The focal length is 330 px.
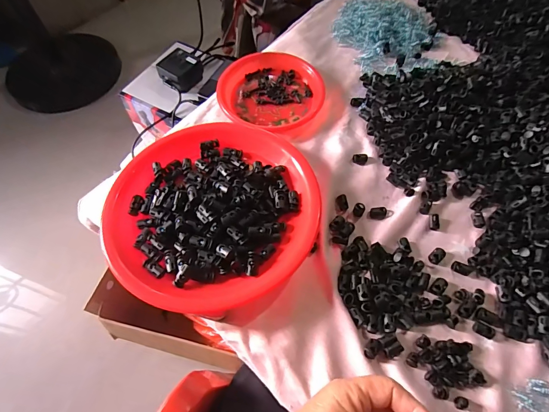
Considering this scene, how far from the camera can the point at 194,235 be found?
385mm

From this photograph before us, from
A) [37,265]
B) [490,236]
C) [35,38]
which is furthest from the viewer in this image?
[35,38]

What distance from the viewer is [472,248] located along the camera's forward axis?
16.05 inches

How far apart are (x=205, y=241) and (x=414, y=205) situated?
0.270 metres

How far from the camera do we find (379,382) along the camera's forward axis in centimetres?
26.7

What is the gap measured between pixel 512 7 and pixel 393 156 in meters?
0.372

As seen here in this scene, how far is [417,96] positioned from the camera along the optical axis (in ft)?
1.612

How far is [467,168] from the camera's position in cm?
45.3

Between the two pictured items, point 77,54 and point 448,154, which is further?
point 77,54

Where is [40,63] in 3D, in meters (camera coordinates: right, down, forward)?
(-0.804, -0.489, 1.144)

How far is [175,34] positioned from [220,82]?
4.459ft

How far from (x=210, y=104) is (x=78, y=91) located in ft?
3.197

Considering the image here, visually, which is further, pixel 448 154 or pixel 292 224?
pixel 448 154

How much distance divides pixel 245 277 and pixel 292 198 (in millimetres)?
115

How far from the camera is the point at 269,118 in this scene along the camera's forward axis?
511 millimetres

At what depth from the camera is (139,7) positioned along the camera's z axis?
1456 millimetres

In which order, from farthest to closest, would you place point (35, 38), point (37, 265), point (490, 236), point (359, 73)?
1. point (35, 38)
2. point (37, 265)
3. point (359, 73)
4. point (490, 236)

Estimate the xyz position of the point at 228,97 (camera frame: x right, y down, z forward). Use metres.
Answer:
(-0.070, -0.167, 0.515)

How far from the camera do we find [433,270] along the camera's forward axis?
40.1cm

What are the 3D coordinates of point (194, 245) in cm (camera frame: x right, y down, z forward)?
(-9.1, 4.5, 38.0)

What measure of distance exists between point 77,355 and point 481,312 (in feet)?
2.741

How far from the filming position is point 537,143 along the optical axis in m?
0.431
